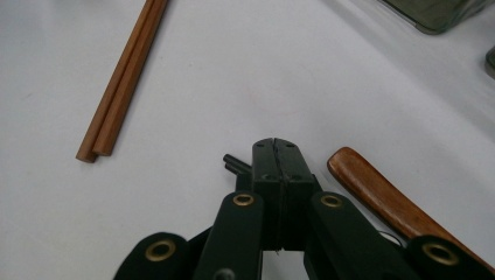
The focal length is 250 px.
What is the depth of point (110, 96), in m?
0.147
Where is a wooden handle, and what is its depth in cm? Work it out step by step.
Pixel: (356, 174)
Opposite edges: (398, 231), (418, 207)
Size in the image = sqrt((418 - 398)^2 + (231 - 207)^2) = 31 px
Physical size ≈ 1.3 cm
Distance = focal length * physical size / size in the image = 250 * 1.3 / 31 = 10.5 cm
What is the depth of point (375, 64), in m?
0.146
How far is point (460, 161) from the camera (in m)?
0.117
